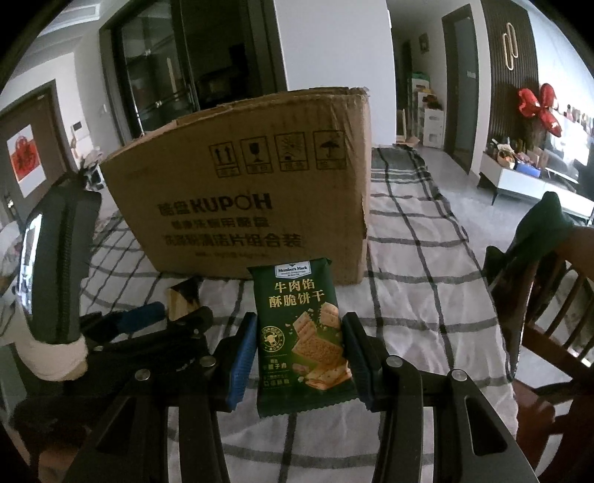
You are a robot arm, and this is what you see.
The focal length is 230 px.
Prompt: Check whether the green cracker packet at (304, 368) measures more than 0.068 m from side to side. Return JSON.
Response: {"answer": false}

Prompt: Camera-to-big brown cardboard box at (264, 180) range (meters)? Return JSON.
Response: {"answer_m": 0.132}

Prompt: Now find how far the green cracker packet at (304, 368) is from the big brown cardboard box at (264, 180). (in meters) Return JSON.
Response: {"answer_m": 0.106}

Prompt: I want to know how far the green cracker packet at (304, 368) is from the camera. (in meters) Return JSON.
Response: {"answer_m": 0.099}

